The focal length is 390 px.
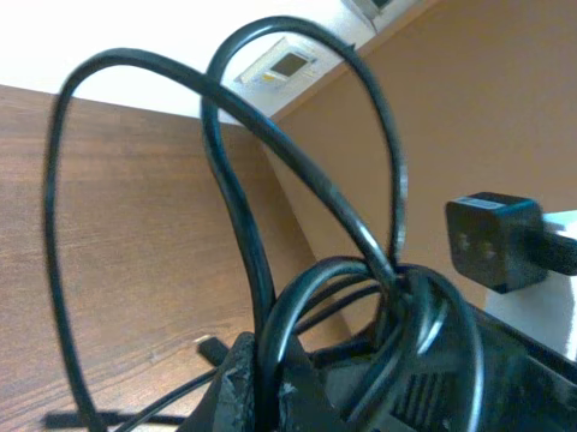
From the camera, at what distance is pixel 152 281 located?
55.2 cm

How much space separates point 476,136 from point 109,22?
0.68m

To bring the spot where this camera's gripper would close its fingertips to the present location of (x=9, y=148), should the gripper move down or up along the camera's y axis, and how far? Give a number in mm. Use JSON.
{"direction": "up", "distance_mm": 119}

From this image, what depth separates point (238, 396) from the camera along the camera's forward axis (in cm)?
6.4

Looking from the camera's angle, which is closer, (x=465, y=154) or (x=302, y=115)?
(x=465, y=154)

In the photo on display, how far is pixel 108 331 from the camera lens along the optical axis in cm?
46.9

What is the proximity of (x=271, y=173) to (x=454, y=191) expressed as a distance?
1.390 feet

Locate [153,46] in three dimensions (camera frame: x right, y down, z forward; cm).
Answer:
(-20.1, -25.3, 57.2)

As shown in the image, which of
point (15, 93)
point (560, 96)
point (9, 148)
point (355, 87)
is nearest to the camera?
point (9, 148)

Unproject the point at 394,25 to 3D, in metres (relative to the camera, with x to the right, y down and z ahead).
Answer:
(0.228, -0.410, 0.844)

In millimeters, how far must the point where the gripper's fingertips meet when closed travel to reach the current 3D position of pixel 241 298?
605

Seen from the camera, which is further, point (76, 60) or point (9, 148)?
point (76, 60)

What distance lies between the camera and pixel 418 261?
0.85m

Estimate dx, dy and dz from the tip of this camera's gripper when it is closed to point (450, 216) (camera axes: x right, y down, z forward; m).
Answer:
(0.090, -0.034, 0.115)

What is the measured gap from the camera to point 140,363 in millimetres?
483

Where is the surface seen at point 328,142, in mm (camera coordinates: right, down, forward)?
(95, -177, 939)

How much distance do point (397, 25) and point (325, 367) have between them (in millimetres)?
847

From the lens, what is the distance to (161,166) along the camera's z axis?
0.67 meters

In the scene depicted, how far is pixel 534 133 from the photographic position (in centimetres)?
73.6

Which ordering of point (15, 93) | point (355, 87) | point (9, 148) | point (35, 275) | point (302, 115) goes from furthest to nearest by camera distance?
1. point (302, 115)
2. point (355, 87)
3. point (15, 93)
4. point (9, 148)
5. point (35, 275)

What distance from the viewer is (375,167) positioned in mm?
887

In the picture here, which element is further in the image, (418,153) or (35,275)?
(418,153)

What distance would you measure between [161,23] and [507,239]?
537mm

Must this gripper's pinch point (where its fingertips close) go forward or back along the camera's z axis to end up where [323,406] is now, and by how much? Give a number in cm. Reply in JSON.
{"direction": "back", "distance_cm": 3.3}

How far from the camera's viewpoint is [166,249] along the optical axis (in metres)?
0.60

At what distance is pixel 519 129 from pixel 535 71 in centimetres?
10.6

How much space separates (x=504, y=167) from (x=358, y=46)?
1.308 feet
